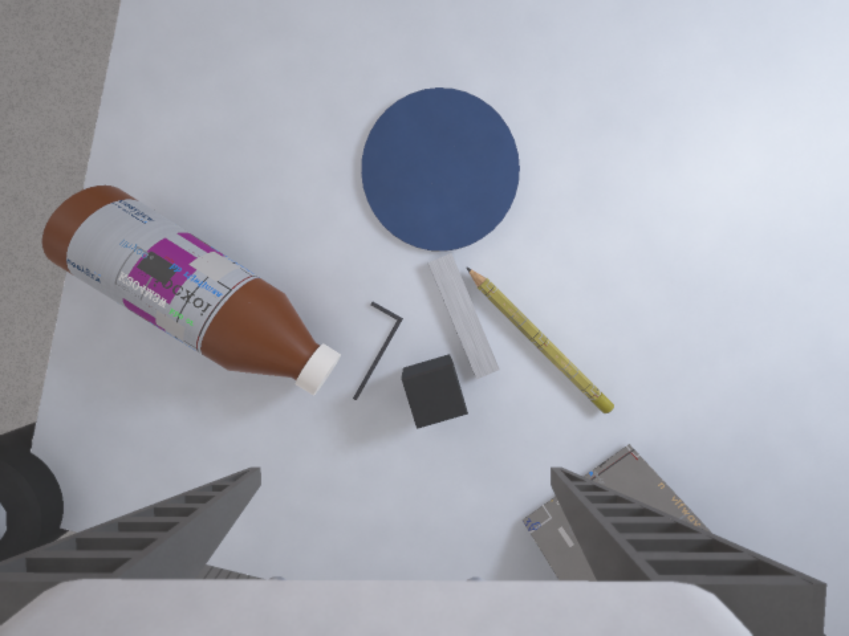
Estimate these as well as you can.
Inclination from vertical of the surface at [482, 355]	90°
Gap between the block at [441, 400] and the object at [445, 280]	10 millimeters
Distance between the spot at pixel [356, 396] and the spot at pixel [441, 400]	65 millimeters
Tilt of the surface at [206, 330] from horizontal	13°
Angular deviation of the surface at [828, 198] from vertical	90°
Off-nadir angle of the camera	5°
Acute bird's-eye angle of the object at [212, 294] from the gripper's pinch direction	34°
